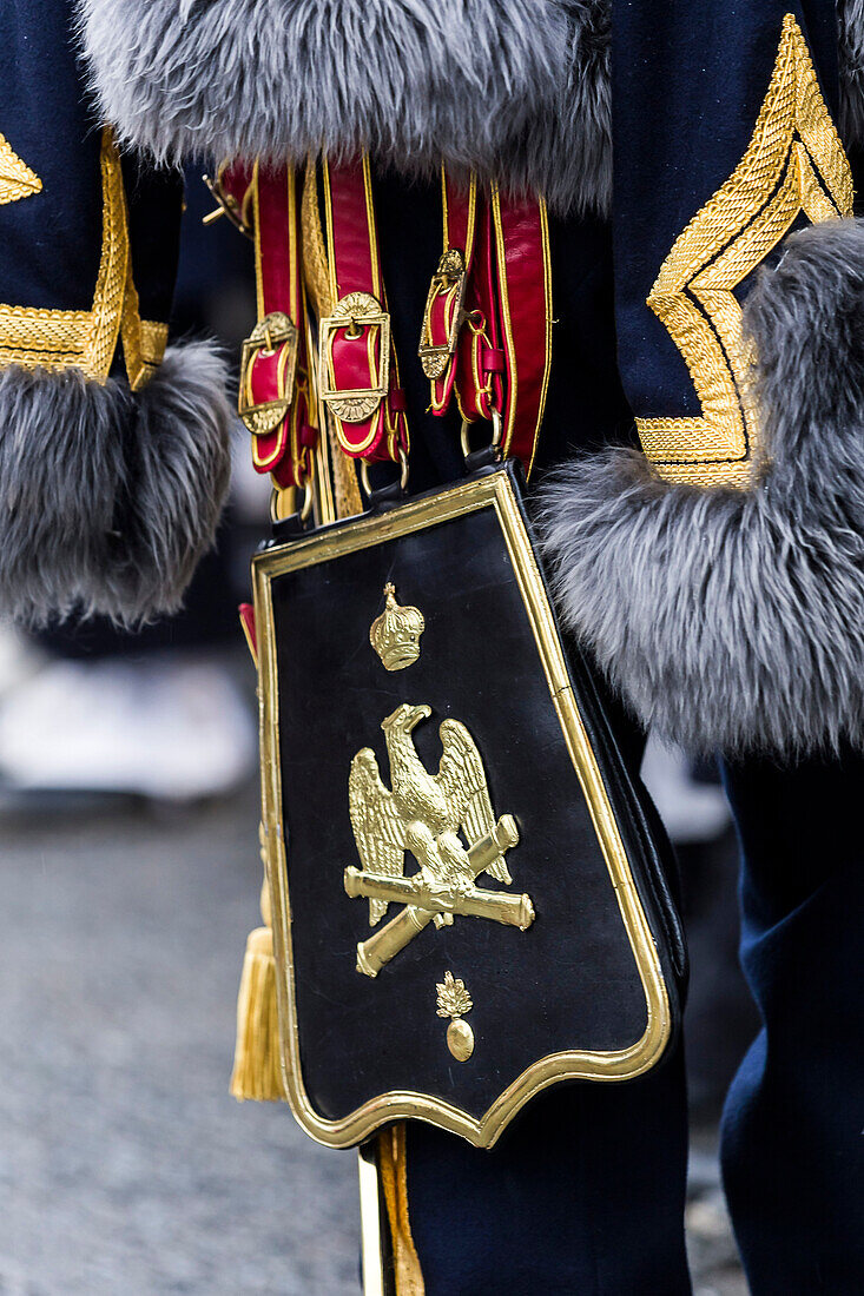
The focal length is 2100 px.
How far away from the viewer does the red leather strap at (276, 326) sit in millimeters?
Around 1041 mm.
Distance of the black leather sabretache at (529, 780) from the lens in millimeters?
That's 952 mm.
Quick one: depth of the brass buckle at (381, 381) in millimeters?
Its depth is about 982 mm.
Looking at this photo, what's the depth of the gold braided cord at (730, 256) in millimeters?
About 913 mm.
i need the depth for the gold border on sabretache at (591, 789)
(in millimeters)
The camera is 932 mm from the gold border on sabretache at (591, 789).
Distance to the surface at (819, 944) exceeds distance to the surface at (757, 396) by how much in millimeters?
About 153 mm further away.
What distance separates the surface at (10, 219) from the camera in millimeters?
1010 mm.
